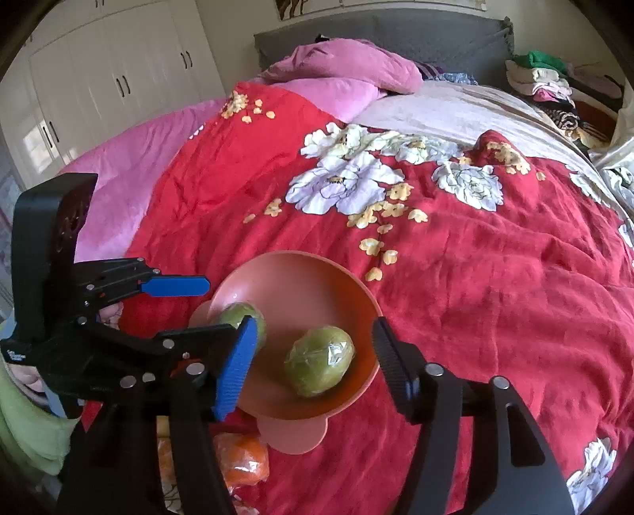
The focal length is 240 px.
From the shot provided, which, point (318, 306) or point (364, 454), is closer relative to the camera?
point (364, 454)

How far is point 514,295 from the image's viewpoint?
15.2 cm

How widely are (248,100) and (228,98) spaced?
0.06 meters

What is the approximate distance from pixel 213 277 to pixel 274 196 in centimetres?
15.3

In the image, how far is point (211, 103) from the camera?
1.341 ft

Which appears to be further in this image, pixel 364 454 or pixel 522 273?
pixel 522 273

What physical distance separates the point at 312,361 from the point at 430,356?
0.08 m

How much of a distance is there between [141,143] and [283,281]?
1.377 feet

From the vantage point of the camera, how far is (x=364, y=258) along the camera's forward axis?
22.3 cm

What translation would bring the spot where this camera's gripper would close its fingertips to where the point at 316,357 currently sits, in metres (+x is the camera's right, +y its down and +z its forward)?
(0.000, 0.023, 0.013)

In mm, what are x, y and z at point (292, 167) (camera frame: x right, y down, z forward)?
(-36, -159, 391)

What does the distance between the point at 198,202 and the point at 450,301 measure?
1.233ft

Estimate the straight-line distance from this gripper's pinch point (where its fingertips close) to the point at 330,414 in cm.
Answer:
6.0

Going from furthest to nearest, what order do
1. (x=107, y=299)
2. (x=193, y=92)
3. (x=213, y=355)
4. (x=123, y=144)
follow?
(x=193, y=92) → (x=123, y=144) → (x=107, y=299) → (x=213, y=355)

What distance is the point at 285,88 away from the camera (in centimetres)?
44.0

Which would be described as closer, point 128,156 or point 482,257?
point 482,257

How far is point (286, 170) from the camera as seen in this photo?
1.279 feet

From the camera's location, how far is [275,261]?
226 mm

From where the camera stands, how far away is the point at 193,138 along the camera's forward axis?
34.8 cm

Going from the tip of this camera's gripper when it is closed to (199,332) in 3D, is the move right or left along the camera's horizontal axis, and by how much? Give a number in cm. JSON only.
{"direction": "left", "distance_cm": 7.2}

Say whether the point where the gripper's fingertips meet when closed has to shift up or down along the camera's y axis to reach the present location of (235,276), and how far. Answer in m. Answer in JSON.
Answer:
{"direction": "up", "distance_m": 0.022}

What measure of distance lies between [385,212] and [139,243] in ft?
1.25

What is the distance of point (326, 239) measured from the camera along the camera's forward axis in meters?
0.25

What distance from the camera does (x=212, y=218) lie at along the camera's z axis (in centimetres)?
33.2

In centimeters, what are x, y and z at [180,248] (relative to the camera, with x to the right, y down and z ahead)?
(-18.6, -1.7, 30.2)

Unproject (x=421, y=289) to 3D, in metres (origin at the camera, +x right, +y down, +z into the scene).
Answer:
(0.088, 0.023, 0.187)

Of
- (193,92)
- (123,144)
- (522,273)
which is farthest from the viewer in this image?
(193,92)
